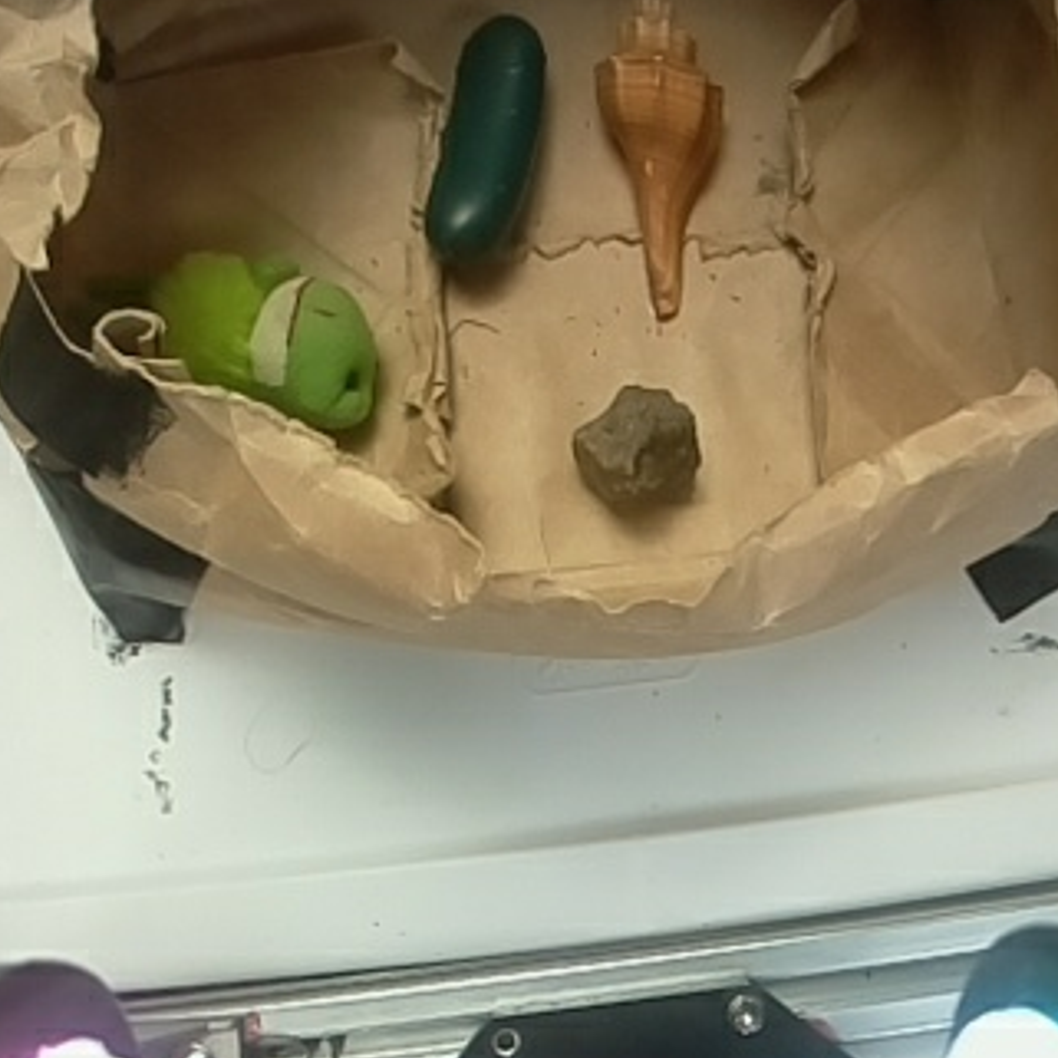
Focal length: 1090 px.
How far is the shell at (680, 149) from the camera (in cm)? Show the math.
Real span ≈ 2.7 cm
Endpoints: (624, 165), (719, 139)
Span in the image = √((719 - 624)² + (165 - 139)²) = 98 px
Depth = focal length × real span / span in the image = 1090 × 2.7 / 98 = 30.0 cm
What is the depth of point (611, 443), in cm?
26.9
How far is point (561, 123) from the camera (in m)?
0.31
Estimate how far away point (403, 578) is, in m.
0.17
